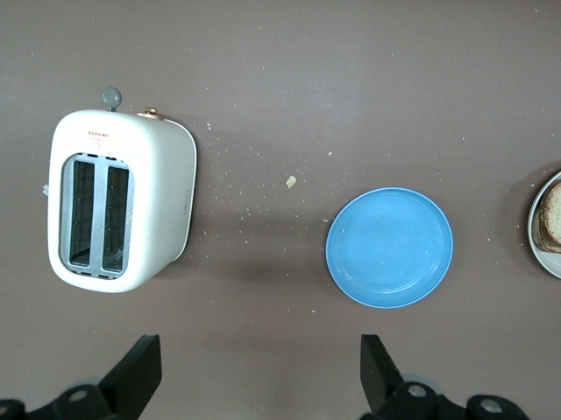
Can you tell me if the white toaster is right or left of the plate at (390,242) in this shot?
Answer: left
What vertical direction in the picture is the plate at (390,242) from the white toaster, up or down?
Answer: down
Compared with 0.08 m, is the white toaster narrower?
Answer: no
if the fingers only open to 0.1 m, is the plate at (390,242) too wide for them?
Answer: yes
